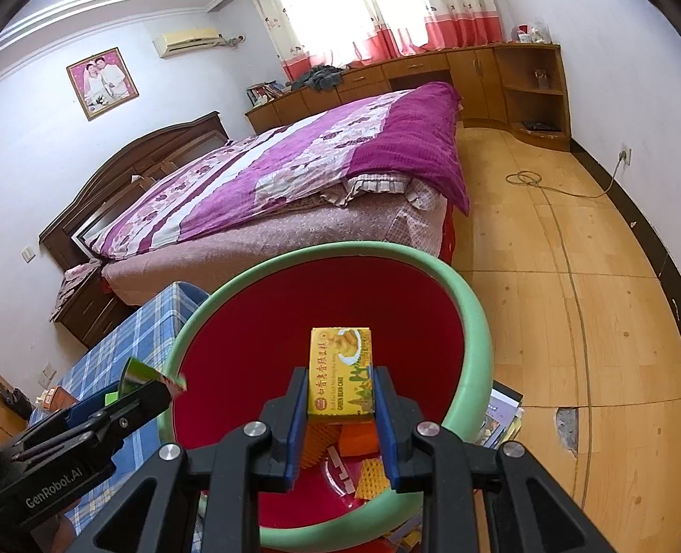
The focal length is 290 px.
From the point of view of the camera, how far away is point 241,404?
0.863ft

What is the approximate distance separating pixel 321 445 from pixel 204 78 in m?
3.48

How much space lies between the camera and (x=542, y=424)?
495mm

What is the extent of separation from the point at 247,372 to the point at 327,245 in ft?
0.50

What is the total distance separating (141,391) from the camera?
118mm

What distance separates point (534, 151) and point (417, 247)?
1828mm

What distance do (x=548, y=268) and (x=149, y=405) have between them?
1116 mm

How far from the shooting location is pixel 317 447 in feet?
1.07

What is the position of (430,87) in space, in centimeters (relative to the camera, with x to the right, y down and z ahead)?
(53.6, -115.4, 140.5)

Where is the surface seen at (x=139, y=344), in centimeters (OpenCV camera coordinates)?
(-28.3, 8.8, 32.5)

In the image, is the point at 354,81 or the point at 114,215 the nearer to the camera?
the point at 114,215

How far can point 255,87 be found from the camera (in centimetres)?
290.0

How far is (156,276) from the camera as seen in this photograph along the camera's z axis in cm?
100.2

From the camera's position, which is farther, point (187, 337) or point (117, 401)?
point (187, 337)

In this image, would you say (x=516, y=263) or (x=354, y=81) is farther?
(x=354, y=81)

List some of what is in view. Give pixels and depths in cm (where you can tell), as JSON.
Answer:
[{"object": "yellow green-bean-cake box", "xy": [340, 375], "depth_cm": 11.4}, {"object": "cable", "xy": [554, 189]}]

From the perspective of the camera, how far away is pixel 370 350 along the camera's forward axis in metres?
0.12

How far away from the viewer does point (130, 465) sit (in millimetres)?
171
